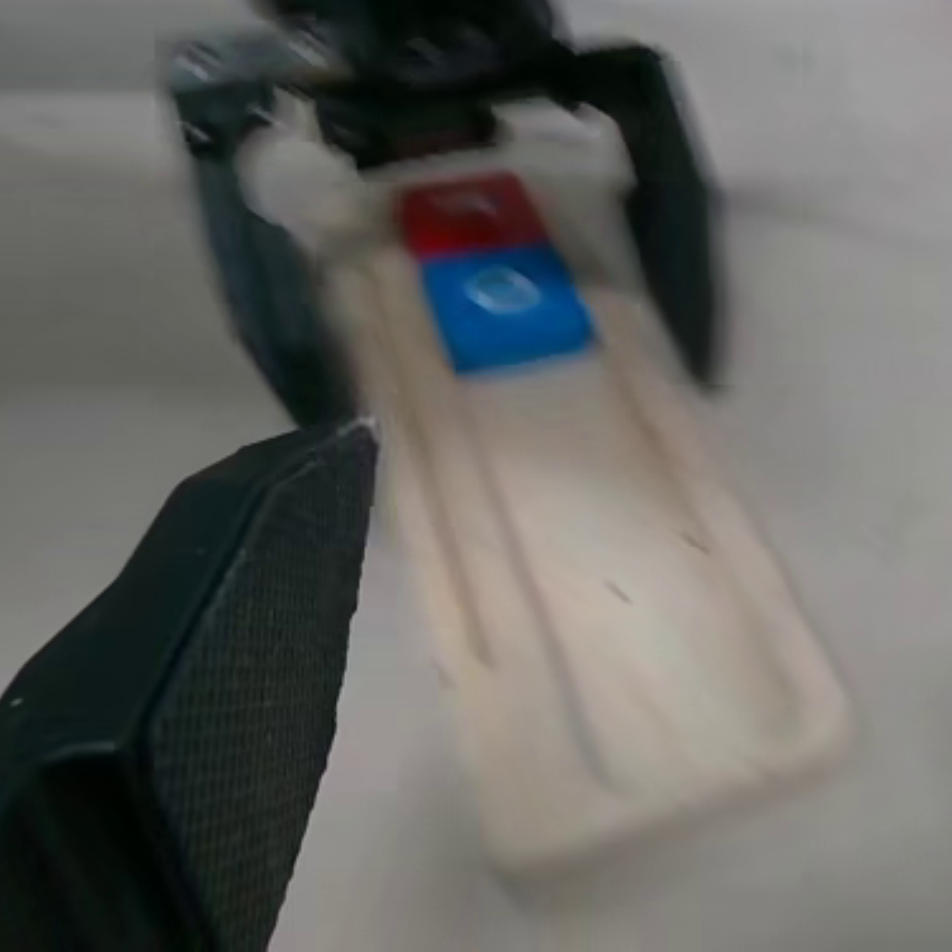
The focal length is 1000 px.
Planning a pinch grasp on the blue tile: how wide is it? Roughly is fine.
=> roughly 3 centimetres
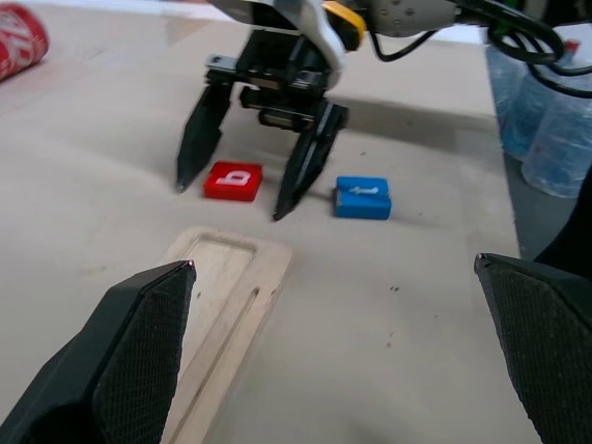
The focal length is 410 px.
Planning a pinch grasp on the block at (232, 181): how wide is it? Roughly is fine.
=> roughly 3 centimetres
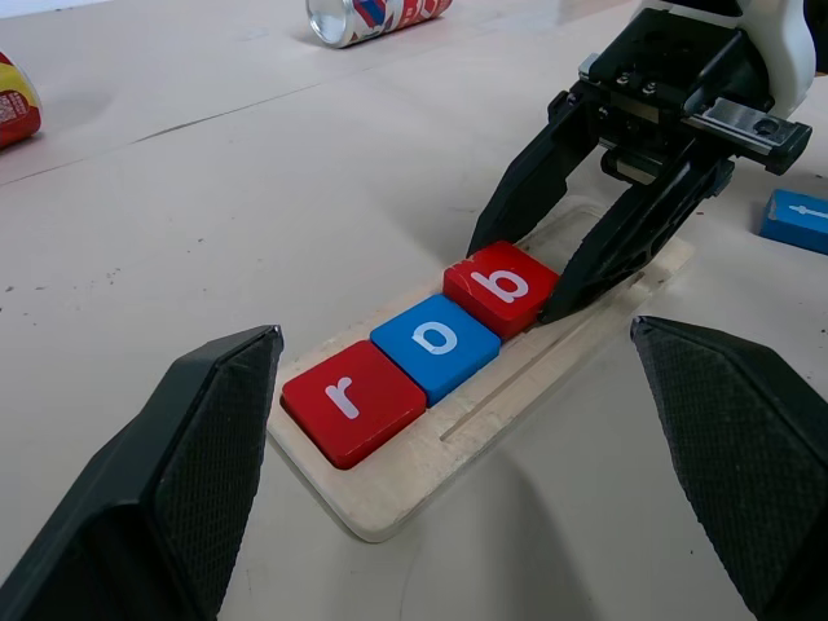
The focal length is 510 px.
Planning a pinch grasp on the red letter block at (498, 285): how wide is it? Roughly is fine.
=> roughly 3 centimetres
